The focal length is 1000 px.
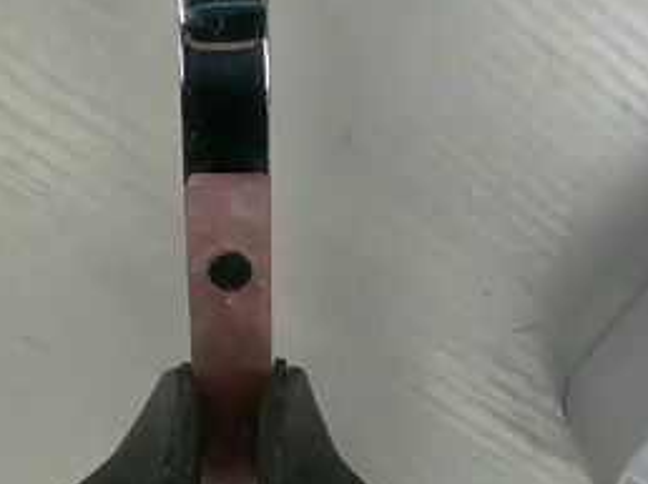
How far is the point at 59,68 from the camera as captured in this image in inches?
6.62

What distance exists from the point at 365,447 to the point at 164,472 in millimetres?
96

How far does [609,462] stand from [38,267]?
0.344 feet

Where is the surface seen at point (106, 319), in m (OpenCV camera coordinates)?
(-0.040, 0.014, 0.182)

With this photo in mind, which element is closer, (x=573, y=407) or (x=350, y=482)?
(x=350, y=482)

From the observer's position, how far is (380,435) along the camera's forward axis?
19.0 centimetres

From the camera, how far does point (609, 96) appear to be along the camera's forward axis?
0.171 m

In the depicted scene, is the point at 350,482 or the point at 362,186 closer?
the point at 350,482

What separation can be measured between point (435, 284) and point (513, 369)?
0.023 m

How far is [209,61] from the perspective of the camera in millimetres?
122

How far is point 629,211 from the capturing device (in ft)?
0.581

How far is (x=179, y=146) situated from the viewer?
17.3cm

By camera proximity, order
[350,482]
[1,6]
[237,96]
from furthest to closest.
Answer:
[1,6]
[237,96]
[350,482]

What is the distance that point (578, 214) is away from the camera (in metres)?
0.177

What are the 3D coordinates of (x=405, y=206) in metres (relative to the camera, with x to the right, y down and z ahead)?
(0.014, -0.006, 0.176)

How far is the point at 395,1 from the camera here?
6.53 inches

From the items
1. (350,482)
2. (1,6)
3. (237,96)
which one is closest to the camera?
(350,482)

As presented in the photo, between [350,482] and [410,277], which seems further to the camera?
[410,277]

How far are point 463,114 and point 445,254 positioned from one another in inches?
1.00

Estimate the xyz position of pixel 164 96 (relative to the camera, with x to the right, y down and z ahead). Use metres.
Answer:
(-0.027, -0.025, 0.170)

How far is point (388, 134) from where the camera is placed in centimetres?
17.2

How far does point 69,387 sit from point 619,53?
0.116 m
